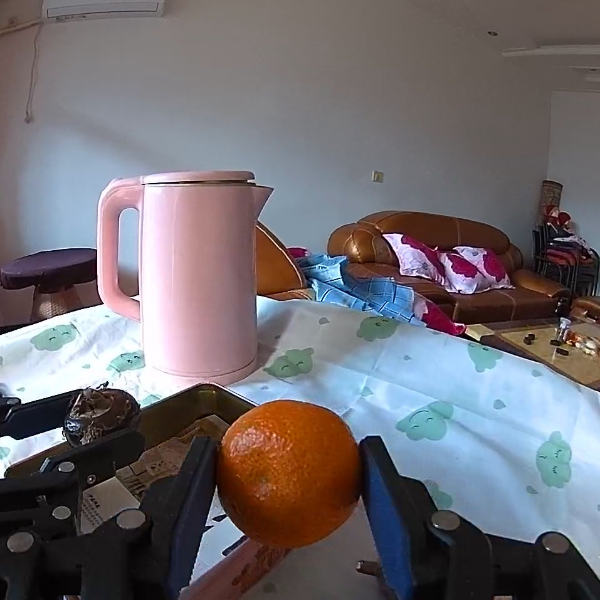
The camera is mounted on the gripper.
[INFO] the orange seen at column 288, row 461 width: 4.3 cm
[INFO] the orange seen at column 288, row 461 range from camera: 10.4 cm
